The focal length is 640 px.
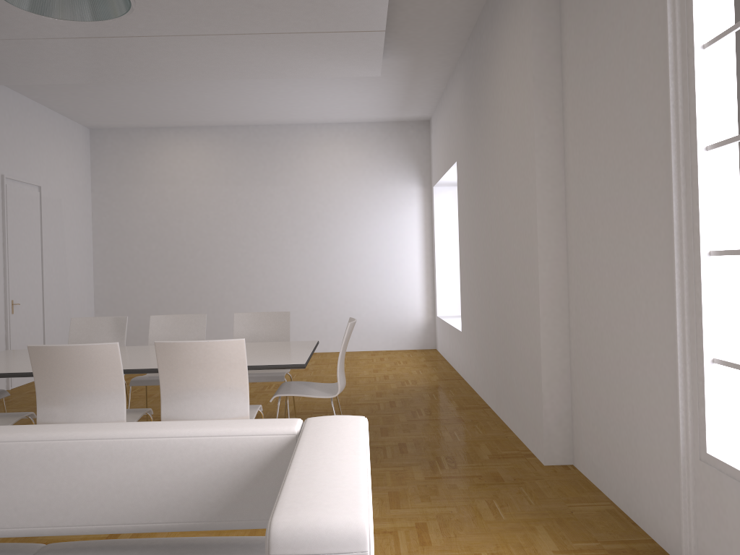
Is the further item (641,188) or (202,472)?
(641,188)

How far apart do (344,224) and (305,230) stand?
0.60 metres

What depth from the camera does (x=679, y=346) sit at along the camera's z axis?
2577mm

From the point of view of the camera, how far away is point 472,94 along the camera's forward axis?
6.14 metres

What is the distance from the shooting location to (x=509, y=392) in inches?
195

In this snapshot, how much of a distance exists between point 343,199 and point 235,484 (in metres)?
8.26

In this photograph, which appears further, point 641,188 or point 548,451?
point 548,451

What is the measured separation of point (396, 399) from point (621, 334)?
3.24 m

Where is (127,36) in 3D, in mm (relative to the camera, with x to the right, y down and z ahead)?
(-2089, -1961, 5520)

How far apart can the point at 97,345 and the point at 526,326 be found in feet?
8.86

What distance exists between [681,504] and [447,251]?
23.3 feet

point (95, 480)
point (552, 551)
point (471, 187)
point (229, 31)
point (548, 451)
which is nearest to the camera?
point (95, 480)

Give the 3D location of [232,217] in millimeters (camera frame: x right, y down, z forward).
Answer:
(-2099, -715, 9768)

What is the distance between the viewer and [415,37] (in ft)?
20.4

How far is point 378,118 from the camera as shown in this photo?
961cm

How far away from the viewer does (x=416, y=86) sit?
7923 millimetres

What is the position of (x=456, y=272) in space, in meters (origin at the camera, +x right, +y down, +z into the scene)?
(1.29, 0.13, 9.58)

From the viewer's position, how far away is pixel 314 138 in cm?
979

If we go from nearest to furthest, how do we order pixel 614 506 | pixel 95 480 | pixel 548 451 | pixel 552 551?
pixel 95 480 < pixel 552 551 < pixel 614 506 < pixel 548 451

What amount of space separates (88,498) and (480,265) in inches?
186

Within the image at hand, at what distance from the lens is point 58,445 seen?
5.64 feet

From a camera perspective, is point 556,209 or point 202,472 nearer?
point 202,472

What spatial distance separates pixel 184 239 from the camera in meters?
9.76
